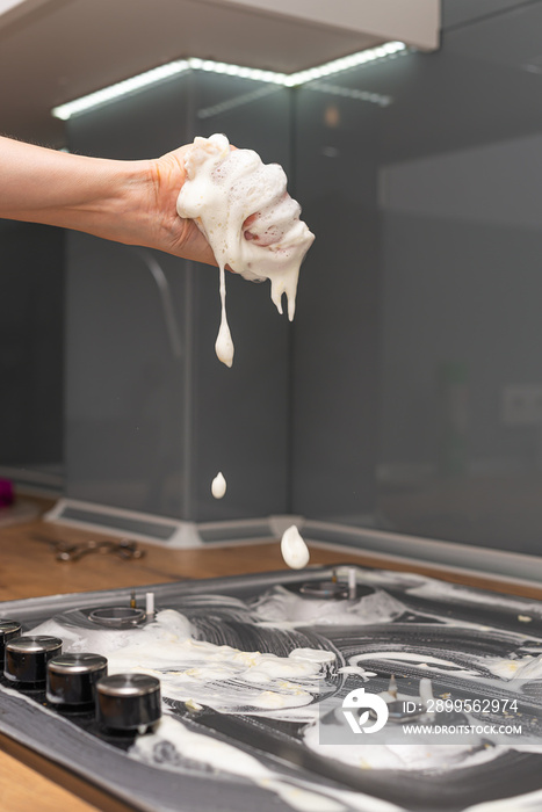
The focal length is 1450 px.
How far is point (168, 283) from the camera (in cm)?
186.8
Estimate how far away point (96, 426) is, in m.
2.051
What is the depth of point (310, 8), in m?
1.578
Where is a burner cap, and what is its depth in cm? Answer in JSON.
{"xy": [117, 616], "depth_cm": 125.3}
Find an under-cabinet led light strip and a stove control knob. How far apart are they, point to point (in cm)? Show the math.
Under-cabinet led light strip: at (225, 70), depth: about 181.9 cm
Stove control knob: at (128, 702), depth: about 95.6 cm
Difference across the image: about 61.8 cm
Depth difference = 181.9 - 95.6 = 86.3 cm
Distance = sqrt(difference across the image^2 + depth difference^2) = sqrt(61.8^2 + 86.3^2) = 106.1 cm
